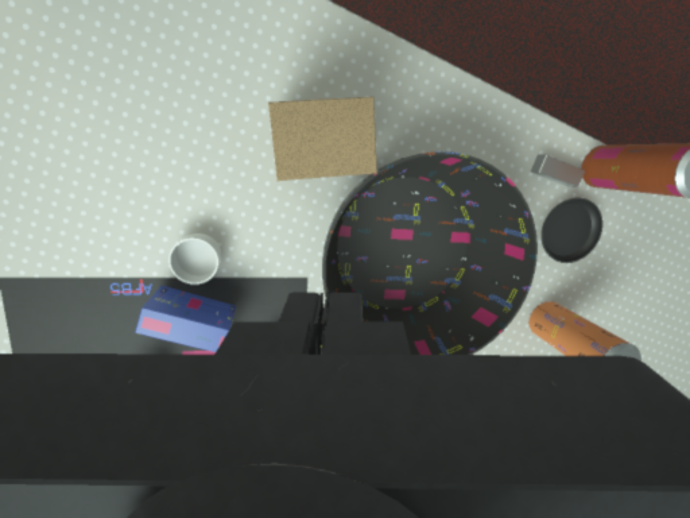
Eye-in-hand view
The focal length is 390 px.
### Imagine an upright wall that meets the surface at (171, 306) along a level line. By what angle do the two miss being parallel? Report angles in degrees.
0

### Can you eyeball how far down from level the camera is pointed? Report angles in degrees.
72

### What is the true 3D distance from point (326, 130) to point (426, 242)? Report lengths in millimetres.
236

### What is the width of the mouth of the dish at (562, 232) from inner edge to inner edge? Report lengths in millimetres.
82

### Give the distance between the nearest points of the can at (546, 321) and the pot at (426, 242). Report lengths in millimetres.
103

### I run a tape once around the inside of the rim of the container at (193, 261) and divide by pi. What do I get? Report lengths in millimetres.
48

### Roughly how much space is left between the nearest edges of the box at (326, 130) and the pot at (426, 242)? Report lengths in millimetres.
7

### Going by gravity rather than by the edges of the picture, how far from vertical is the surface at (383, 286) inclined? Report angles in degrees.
90

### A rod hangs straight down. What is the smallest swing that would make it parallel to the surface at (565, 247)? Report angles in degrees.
89

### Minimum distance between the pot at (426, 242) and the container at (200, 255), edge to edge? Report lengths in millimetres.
118

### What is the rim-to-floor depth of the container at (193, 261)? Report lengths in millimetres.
23

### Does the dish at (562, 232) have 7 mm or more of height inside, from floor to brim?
Yes

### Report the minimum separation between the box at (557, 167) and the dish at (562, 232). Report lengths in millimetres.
14

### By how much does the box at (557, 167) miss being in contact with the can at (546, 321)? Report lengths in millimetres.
157

